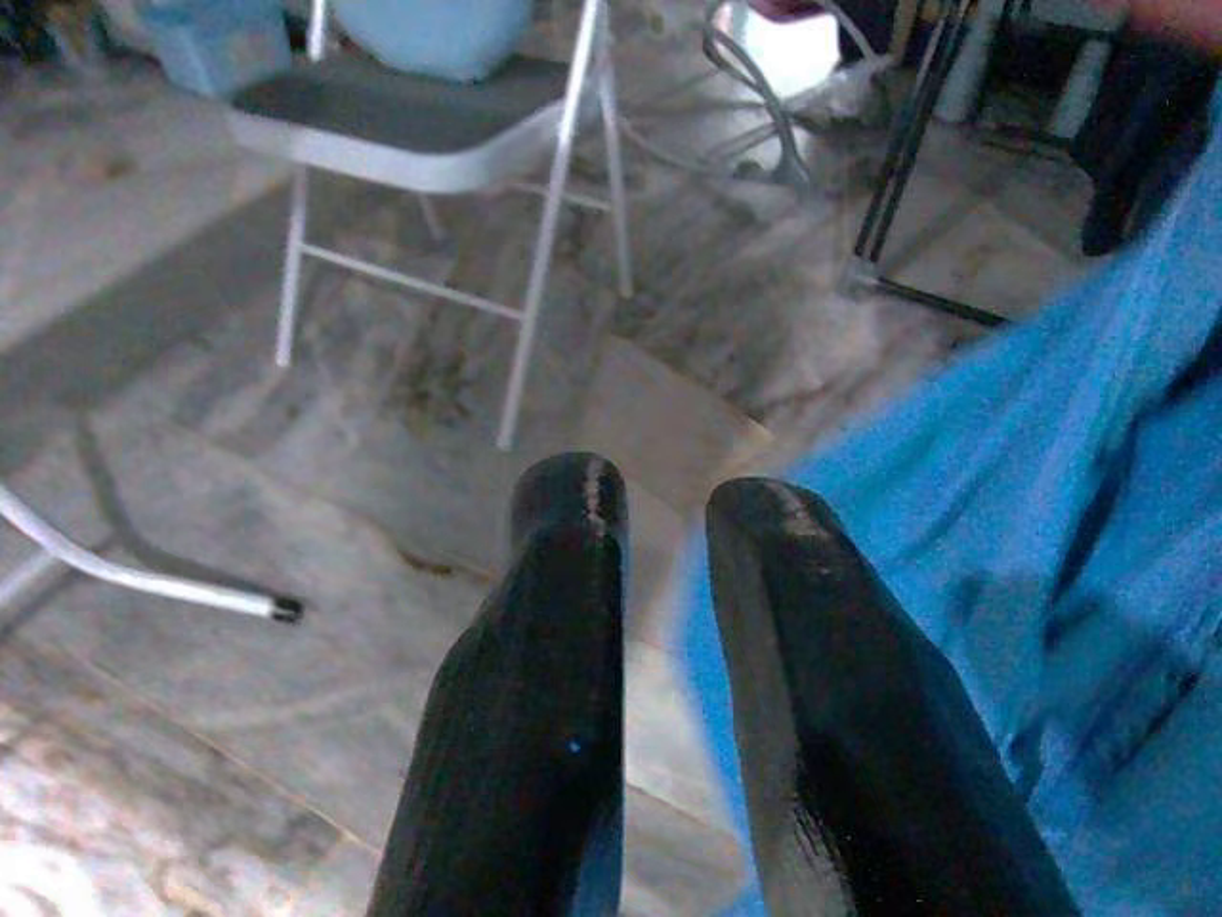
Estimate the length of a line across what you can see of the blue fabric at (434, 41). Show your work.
True size ≈ 21.5 cm
Endpoints: (356, 41), (520, 41)
Apparent size = 520 - 356 = 164 px
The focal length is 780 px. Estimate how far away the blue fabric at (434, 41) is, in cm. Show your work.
Depth = focal length × true size / apparent size = 780 × 21.5 / 164 = 102.3 cm
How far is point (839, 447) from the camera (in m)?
0.207
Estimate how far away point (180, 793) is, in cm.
75.0
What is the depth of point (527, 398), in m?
1.124
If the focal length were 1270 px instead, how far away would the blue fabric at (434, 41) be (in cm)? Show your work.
Depth = focal length × true size / apparent size = 1270 × 21.5 / 164 = 166.5 cm
